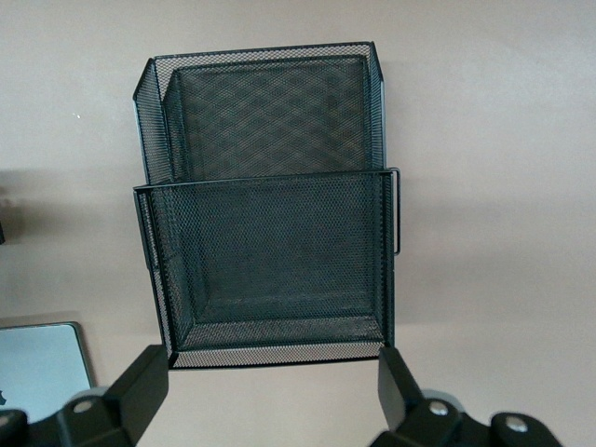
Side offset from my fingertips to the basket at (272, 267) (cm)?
left 2.6 centimetres
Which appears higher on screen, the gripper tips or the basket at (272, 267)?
the basket at (272, 267)
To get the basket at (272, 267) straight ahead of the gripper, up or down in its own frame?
down
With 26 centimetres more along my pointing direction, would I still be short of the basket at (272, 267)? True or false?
true
